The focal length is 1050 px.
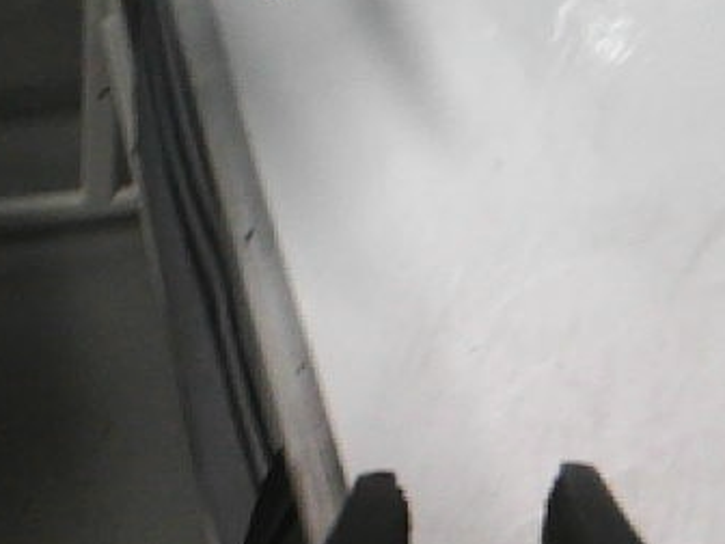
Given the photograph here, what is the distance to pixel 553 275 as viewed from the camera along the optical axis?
1.140ft

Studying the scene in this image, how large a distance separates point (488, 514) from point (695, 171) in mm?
128

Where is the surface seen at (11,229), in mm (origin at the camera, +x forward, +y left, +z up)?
(1386, 438, 53)

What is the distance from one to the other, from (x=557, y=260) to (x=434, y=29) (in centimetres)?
11.2

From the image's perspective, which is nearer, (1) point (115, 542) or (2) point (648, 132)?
(2) point (648, 132)

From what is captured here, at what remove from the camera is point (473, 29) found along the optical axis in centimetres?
39.3

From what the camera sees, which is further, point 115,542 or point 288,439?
point 115,542

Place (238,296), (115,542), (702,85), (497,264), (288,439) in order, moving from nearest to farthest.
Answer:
1. (702,85)
2. (497,264)
3. (288,439)
4. (238,296)
5. (115,542)

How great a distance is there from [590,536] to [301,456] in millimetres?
295

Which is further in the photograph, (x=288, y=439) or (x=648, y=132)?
(x=288, y=439)

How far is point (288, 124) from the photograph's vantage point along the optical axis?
17.15 inches

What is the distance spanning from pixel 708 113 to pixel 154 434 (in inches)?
40.99

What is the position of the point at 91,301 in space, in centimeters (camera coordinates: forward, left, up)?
(136.1, 33.5, -3.6)

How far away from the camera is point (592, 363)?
332mm

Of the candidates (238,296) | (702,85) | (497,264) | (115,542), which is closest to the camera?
(702,85)

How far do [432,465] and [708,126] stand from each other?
0.14m

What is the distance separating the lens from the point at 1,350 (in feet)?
4.29

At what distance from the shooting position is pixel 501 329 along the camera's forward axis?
13.93 inches

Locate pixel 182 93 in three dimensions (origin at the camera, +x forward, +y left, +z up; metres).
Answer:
(0.490, 0.081, 0.081)

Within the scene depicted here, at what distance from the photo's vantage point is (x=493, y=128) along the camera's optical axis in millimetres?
377

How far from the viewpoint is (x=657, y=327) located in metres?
0.32

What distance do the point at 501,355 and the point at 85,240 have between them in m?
1.13

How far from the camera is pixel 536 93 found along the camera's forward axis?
1.212 feet
